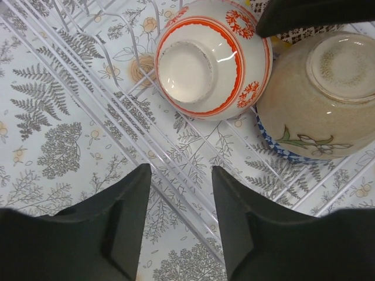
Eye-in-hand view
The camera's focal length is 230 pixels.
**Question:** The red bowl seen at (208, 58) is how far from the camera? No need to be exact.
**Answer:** The depth is 17 cm.

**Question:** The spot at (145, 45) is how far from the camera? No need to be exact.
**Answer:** The depth is 28 cm.

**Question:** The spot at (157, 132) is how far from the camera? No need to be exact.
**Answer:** The depth is 27 cm.

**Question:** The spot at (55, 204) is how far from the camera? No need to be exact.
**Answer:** The depth is 27 cm.

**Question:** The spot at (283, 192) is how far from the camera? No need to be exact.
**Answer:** The depth is 26 cm.

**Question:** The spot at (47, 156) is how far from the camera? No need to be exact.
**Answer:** The depth is 27 cm.

